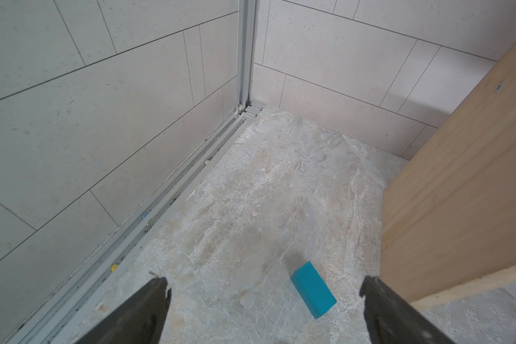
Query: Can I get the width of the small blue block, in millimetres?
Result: 31 mm
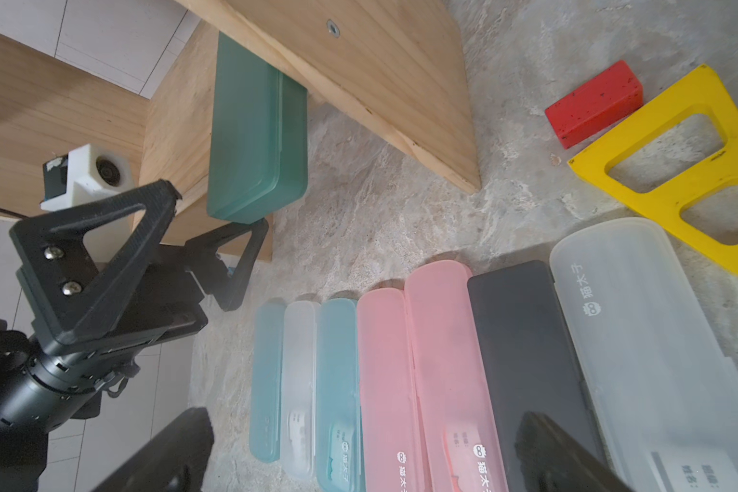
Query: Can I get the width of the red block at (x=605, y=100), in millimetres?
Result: 38 mm
